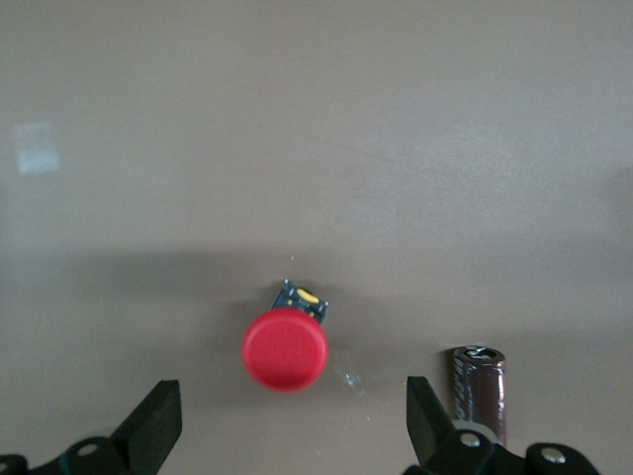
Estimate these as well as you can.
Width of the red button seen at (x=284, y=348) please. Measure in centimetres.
Around 3.9 cm across.

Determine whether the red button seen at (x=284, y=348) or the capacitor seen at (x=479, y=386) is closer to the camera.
The red button is closer.

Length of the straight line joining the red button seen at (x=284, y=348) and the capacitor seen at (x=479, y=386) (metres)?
Close to 0.133 m.

